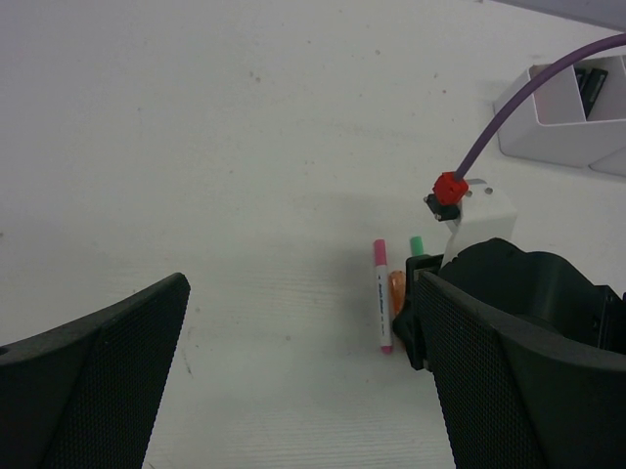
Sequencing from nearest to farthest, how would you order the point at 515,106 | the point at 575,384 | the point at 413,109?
the point at 575,384 < the point at 515,106 < the point at 413,109

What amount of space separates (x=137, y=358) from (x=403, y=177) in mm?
411

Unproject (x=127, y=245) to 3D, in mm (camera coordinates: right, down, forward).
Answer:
(-188, 8, 372)

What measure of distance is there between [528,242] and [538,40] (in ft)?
1.209

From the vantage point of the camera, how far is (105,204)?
14.94 inches

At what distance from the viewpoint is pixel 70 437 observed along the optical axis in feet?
0.260

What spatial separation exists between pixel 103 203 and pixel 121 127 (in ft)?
0.296

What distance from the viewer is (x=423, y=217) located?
0.460 metres

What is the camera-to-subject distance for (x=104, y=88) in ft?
1.373

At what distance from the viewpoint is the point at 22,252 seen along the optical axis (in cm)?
34.9

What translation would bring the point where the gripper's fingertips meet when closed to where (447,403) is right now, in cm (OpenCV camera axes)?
(4.8, 2.8, -2.9)

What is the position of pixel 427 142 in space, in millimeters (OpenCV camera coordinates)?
(142, -125, 498)

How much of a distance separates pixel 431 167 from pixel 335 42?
217mm

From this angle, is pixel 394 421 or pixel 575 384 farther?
pixel 394 421

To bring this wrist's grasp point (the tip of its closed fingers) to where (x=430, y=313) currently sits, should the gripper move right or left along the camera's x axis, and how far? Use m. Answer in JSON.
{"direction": "right", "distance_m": 0.048}

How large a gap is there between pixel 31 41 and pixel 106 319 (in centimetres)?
47.7

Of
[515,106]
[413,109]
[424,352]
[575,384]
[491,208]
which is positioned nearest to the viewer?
[575,384]

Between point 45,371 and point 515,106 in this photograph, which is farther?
point 515,106

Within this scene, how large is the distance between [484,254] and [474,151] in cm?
8.5

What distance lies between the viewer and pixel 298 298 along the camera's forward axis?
0.395 meters

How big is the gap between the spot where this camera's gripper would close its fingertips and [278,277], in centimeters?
25.1

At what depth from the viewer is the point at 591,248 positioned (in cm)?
50.5

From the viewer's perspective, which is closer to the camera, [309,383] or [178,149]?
[309,383]

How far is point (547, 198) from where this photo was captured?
0.515 meters

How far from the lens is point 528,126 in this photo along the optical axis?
472 mm

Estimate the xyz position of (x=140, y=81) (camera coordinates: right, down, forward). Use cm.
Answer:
(-20.4, -17.8, 43.1)

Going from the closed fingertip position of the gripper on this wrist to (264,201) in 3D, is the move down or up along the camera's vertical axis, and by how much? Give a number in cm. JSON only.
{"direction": "up", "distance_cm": 6.4}
